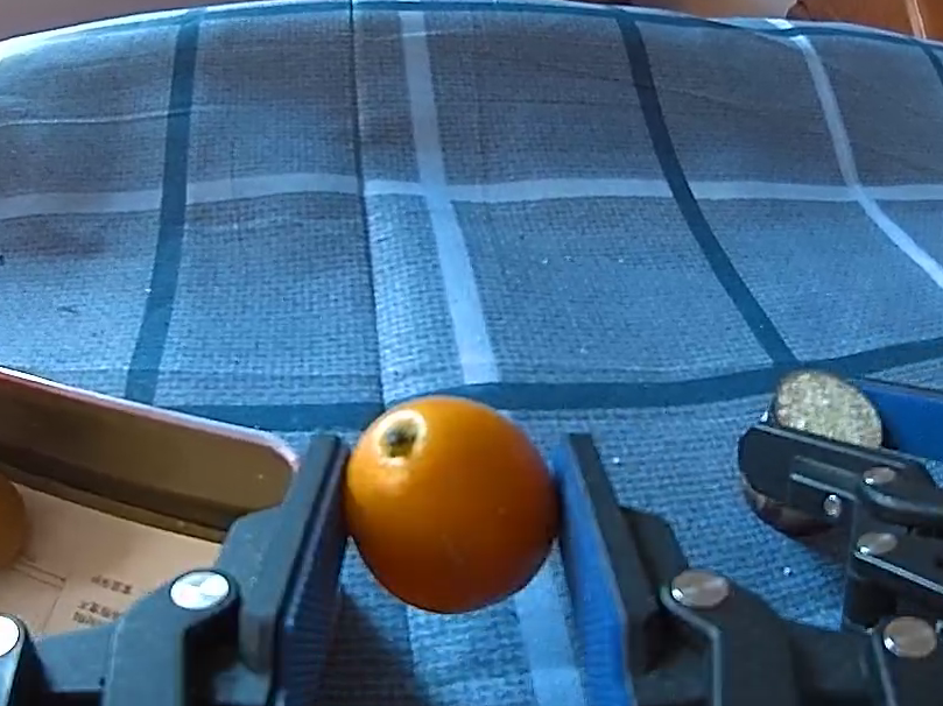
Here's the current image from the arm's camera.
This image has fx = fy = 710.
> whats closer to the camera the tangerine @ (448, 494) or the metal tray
tangerine
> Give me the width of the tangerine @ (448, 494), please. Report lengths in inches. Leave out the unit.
1.2
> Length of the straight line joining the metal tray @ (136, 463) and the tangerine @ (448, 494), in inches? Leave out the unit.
3.3
